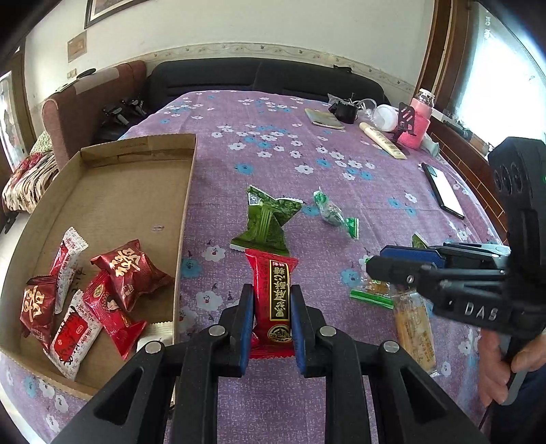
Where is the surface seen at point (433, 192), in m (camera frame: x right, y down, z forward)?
(0.333, -0.088, 0.325)

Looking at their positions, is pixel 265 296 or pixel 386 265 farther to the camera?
pixel 386 265

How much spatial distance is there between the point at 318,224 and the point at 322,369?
0.173 metres

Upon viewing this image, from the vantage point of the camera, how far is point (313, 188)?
0.265 meters

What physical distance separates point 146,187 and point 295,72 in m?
1.427

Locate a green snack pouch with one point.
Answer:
(268, 224)

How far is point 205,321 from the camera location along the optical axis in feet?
0.466

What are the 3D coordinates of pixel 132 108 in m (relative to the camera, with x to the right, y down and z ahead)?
(-0.911, -0.843, 0.976)

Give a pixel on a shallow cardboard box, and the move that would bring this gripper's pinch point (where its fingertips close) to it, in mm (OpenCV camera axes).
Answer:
(102, 191), offset (-220, -93, 74)

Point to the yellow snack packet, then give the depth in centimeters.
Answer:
(414,329), 13.6 centimeters

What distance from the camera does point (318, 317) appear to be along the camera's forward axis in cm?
9.0

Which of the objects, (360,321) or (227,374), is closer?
(227,374)

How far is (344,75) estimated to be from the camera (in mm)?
1124

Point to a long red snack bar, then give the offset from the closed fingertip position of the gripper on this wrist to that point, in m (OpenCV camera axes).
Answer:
(274, 293), offset (0.003, -0.003, -0.019)

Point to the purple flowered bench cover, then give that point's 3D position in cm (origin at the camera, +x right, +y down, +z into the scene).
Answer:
(273, 143), at (0.5, -15.3, 32.7)

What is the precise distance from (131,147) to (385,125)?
24.02 inches

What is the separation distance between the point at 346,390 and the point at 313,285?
12.8 centimetres

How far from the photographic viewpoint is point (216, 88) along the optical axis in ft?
3.840

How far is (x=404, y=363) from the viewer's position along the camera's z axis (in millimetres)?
54

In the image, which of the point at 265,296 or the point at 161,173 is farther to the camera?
the point at 161,173

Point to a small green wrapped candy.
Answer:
(332, 213)

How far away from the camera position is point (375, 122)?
48.3cm

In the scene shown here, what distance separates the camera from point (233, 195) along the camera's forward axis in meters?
0.236
